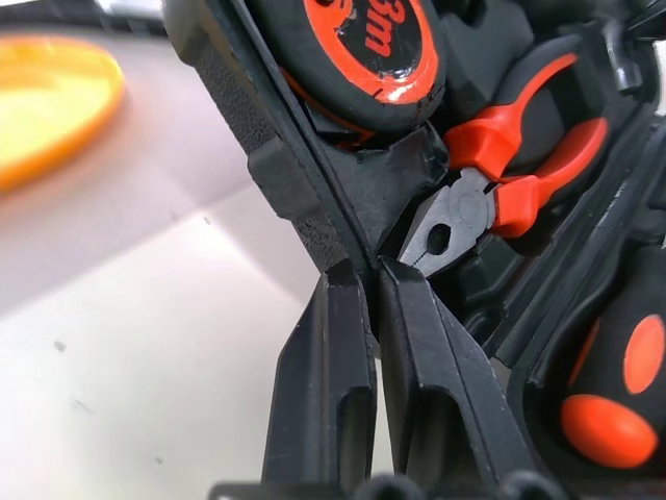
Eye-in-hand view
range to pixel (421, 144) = 4.8 in
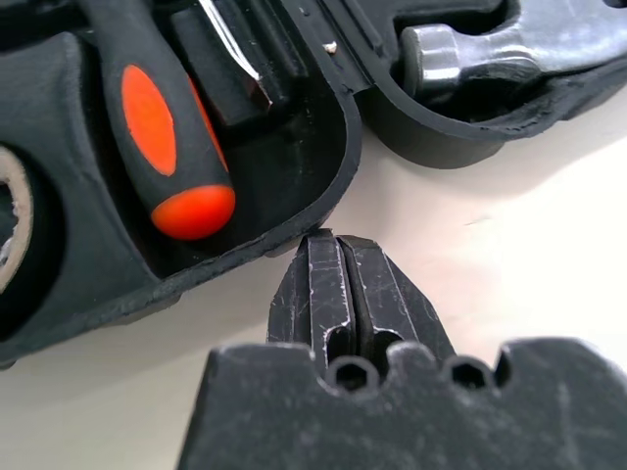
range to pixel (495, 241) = 4.9 in
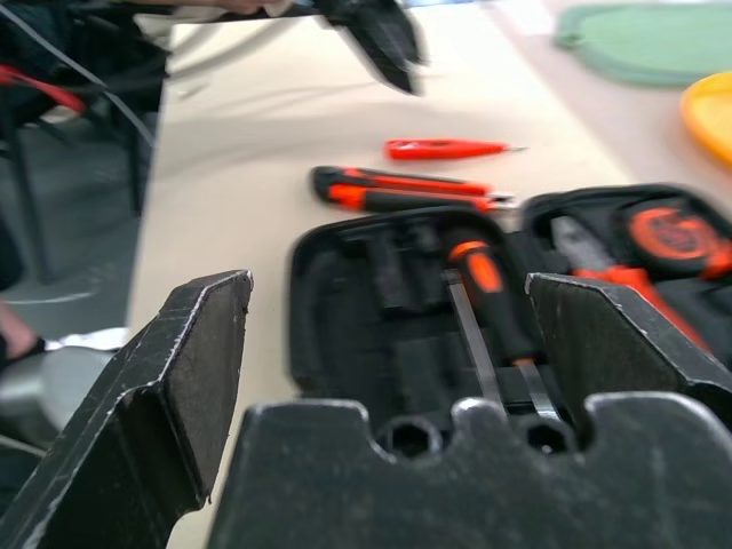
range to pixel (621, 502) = 1.6 in
